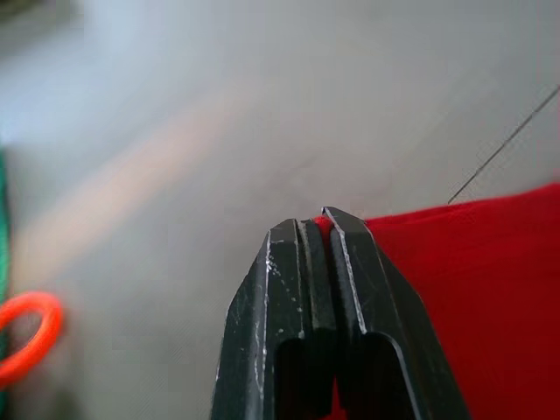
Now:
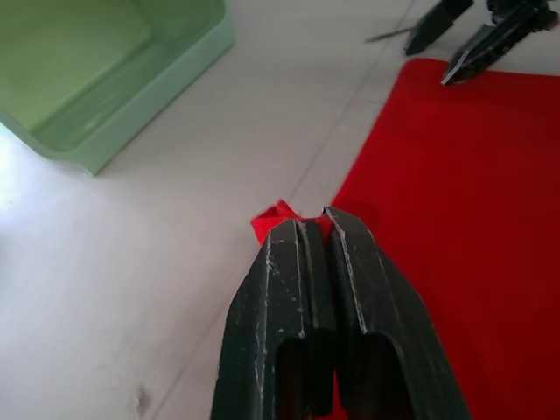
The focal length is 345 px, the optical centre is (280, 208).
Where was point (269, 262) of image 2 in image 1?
on the gripper
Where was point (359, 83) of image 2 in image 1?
out of view
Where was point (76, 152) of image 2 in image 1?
out of view
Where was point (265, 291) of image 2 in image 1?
on the gripper
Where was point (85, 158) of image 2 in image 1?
out of view
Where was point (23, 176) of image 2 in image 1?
out of view
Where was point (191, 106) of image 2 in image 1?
out of view
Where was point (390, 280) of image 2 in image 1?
on the gripper
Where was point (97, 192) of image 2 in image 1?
out of view
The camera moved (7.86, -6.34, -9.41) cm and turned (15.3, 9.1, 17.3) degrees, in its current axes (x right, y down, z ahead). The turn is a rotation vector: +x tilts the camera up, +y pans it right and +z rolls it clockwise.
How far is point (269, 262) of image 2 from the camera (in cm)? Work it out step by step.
In image 1: it moves with the camera, so can't triangulate
Estimated depth ≈ 6.7 cm
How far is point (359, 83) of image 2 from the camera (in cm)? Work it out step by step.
In image 1: out of view, so can't triangulate
Estimated depth ≈ 30.1 cm
